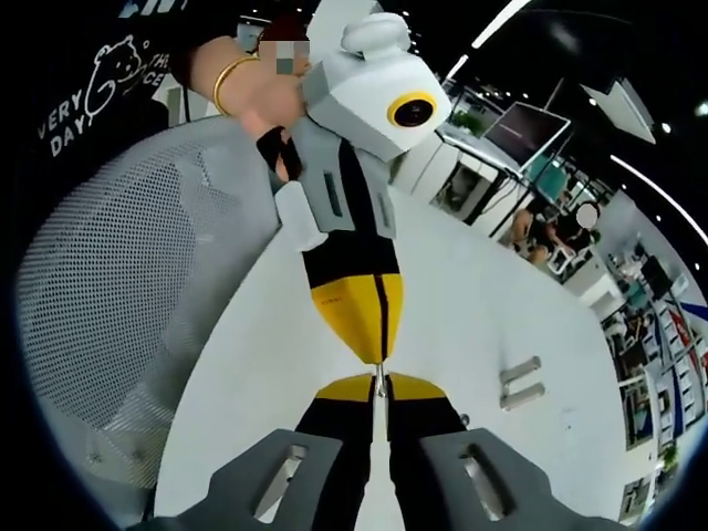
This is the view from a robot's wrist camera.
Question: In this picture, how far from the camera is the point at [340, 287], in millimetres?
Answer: 101 millimetres

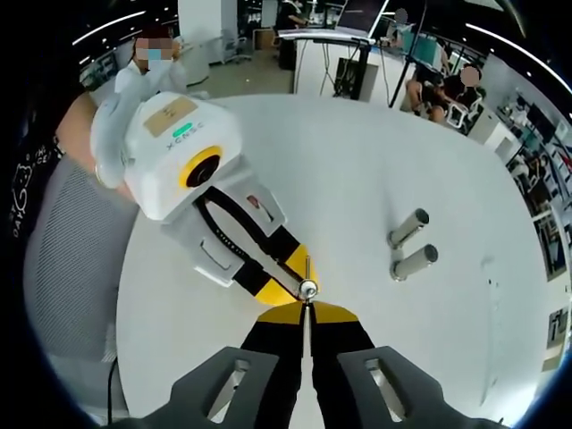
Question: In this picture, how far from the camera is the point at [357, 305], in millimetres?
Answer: 180 millimetres

